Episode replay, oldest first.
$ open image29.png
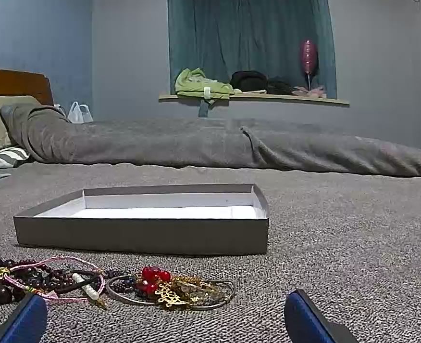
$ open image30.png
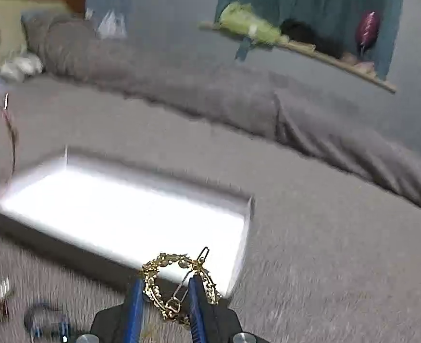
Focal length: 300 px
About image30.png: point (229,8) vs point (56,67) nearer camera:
Point (56,67).
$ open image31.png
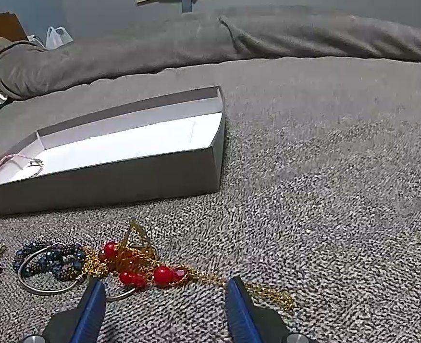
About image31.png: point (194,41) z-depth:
2.5 feet.
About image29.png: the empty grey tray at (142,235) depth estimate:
0.9 feet.
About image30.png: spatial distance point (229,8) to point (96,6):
3.4 feet.
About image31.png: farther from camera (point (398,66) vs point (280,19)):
Point (280,19).
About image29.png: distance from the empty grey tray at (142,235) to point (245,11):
10.4 feet.
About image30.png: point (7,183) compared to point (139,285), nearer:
Point (139,285).
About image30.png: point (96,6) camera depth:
6.0 feet.
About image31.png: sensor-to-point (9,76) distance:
3.2 feet.
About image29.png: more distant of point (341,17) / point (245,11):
Point (245,11).
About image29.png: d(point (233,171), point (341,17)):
7.3 feet.
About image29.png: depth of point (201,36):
9.6 feet.
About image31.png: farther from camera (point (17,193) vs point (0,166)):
Point (0,166).
